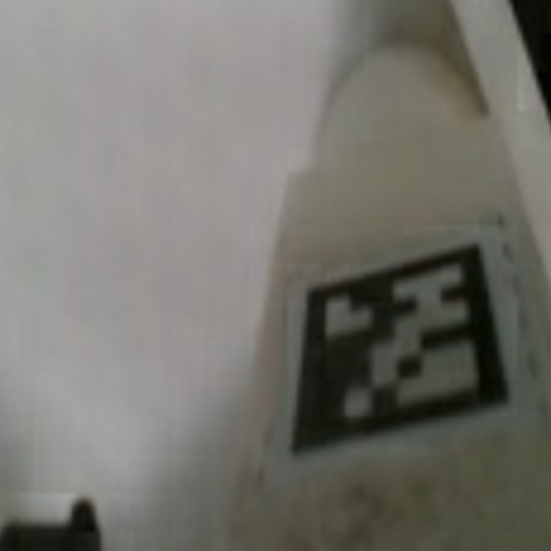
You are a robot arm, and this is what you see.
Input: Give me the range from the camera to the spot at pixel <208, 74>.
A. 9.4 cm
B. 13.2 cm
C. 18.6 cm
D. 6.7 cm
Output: B.
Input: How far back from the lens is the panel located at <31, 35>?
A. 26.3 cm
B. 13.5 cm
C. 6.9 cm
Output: B.
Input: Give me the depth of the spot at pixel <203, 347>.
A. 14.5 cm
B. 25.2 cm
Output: A.
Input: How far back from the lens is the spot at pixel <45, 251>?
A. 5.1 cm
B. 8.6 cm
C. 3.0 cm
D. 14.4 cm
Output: D.
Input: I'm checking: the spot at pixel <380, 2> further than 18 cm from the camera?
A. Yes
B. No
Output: B.
